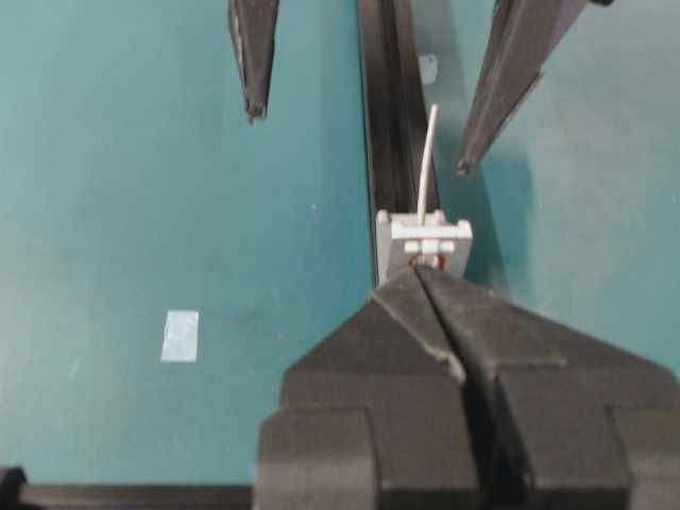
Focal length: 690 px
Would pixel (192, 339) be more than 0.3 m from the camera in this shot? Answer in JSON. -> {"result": false}
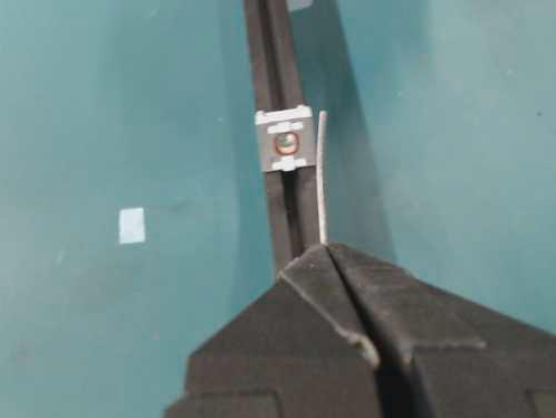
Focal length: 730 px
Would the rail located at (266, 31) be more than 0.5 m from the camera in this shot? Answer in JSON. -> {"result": false}
